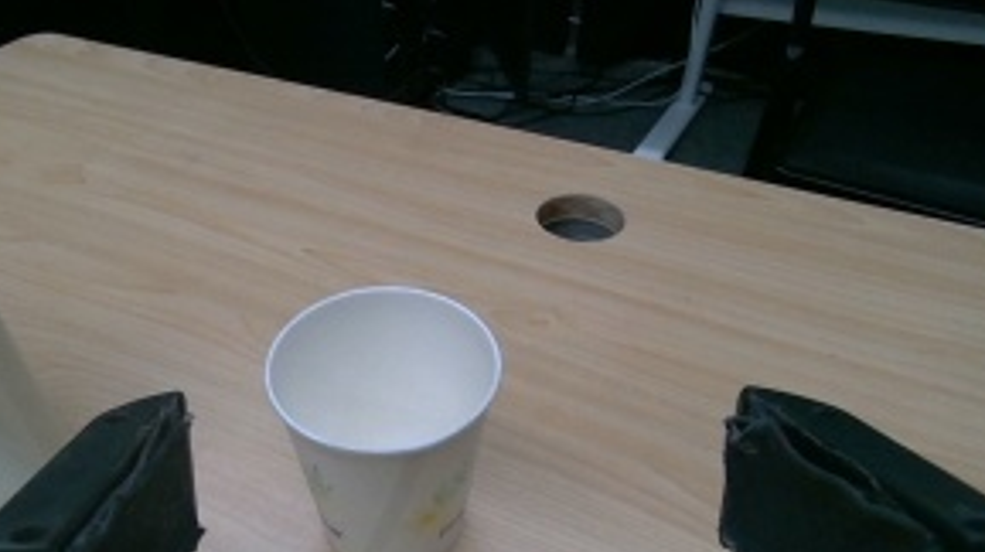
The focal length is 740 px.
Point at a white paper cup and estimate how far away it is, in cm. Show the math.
Position in the image: (383, 369)
Edges: (338, 548), (404, 287)
Span in pixels = √((404 - 338)² + (548 - 287)²) = 269 px
Real span ≈ 9.2 cm
Distance from the camera = focal length × real span / span in pixels = 740 × 9.2 / 269 = 25.3 cm
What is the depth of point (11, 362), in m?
0.243
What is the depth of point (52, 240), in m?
0.432
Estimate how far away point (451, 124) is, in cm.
51.4
